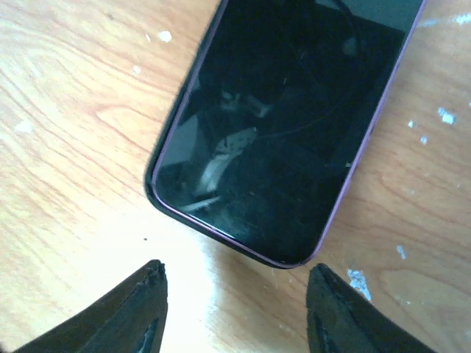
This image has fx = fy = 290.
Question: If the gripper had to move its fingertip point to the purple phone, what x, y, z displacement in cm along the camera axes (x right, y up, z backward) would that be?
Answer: (1.3, 5.4, -1.3)

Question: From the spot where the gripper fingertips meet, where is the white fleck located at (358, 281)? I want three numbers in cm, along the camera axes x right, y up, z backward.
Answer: (4.6, -0.8, -1.3)

